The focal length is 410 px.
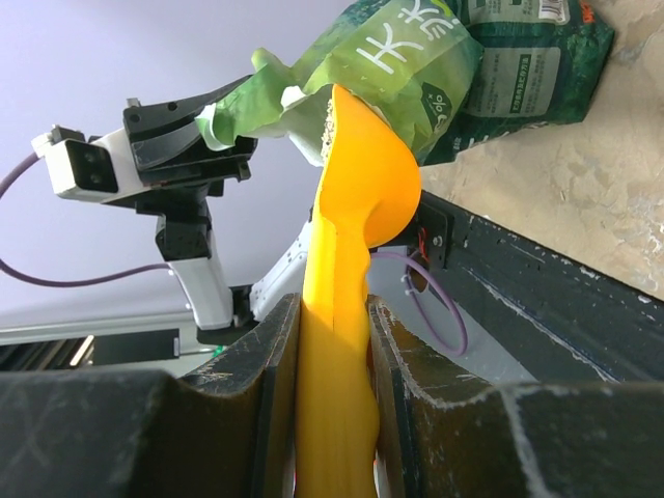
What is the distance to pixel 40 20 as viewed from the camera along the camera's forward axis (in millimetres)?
655

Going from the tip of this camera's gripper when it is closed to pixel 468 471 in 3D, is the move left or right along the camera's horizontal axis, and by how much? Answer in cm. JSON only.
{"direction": "right", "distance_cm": 1.6}

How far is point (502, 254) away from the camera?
395 millimetres

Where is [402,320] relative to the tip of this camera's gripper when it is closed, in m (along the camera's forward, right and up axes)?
(0.532, 0.104, -0.090)

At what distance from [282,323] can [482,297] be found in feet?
1.179

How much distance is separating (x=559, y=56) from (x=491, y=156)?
15.1 centimetres

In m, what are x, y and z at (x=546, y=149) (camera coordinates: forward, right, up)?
(0.328, 0.167, 0.085)

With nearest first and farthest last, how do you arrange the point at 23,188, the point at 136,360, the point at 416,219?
the point at 416,219, the point at 23,188, the point at 136,360

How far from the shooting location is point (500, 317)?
15.76 inches

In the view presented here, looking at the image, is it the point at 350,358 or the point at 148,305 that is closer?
the point at 350,358

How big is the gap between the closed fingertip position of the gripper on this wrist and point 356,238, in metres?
0.025

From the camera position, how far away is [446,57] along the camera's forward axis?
0.241 m

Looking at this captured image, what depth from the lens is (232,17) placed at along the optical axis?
707 mm

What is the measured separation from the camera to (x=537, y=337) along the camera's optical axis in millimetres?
345

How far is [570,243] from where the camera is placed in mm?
311

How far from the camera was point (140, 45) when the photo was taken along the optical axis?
2.277ft

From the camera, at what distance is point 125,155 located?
343 mm

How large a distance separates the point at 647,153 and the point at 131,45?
765mm

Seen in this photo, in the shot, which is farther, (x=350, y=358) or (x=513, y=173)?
(x=513, y=173)

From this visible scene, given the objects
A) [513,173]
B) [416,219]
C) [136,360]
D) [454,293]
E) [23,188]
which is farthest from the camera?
[136,360]

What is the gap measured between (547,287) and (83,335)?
0.839 meters

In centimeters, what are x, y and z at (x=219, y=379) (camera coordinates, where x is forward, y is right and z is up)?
(7.5, -2.2, -2.3)

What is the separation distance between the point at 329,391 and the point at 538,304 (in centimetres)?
29.5

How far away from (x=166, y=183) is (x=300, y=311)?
0.902ft

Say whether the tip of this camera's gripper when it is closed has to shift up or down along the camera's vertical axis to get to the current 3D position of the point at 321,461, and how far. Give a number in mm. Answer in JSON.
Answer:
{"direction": "down", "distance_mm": 31}

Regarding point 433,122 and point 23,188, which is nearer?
point 433,122

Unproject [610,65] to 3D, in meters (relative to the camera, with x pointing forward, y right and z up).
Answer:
(0.262, 0.176, 0.123)
